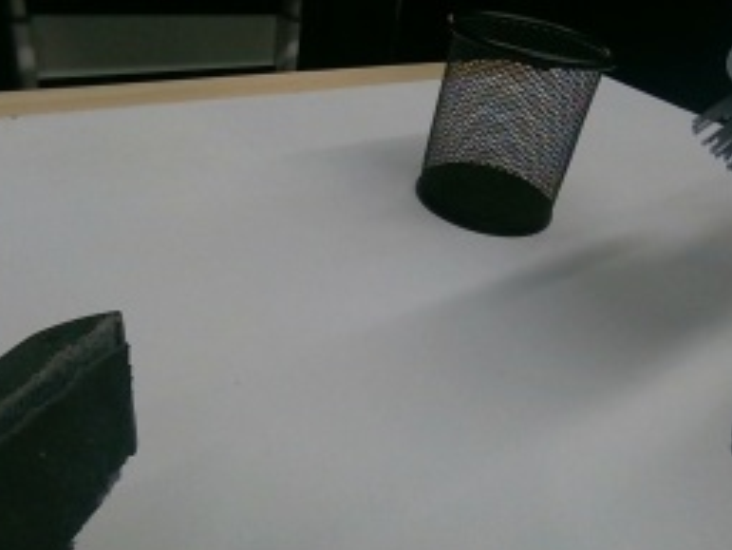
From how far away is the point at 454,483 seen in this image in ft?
0.651

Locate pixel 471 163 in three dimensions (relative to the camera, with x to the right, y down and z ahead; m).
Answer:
(0.056, -0.058, 0.326)

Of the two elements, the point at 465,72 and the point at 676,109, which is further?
the point at 676,109

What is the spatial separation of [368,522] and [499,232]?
7.96 inches

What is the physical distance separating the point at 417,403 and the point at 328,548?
0.069 metres

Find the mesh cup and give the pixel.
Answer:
(514, 121)

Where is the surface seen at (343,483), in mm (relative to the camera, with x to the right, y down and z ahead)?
(-7, 65, 192)

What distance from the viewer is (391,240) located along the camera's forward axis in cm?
32.1

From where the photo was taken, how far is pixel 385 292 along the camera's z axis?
0.926 ft

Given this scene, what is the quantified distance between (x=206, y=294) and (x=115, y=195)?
94 mm

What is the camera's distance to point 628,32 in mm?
1350

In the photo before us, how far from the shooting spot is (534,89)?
299mm

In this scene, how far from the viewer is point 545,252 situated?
338 mm

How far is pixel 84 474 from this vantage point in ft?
0.243

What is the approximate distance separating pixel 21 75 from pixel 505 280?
1.504 meters

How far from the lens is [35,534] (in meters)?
0.065

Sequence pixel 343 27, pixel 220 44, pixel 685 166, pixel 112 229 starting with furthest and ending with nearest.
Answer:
pixel 343 27, pixel 220 44, pixel 685 166, pixel 112 229

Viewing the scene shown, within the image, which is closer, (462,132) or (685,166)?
(462,132)
